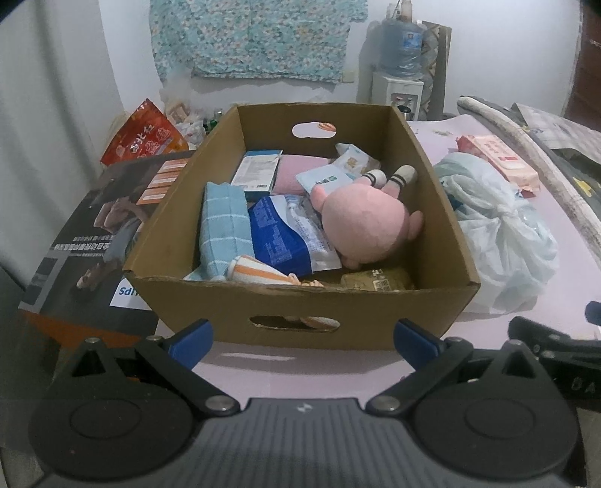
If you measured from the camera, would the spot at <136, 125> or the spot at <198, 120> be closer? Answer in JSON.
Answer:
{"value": "spot at <136, 125>"}
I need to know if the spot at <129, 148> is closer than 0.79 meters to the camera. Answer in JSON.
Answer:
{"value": false}
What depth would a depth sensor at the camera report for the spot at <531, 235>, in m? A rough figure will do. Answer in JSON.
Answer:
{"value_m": 0.24}
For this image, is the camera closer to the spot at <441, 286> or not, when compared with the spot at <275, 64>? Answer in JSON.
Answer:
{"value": true}
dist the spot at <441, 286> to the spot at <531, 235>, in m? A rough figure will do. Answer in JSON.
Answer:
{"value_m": 0.14}
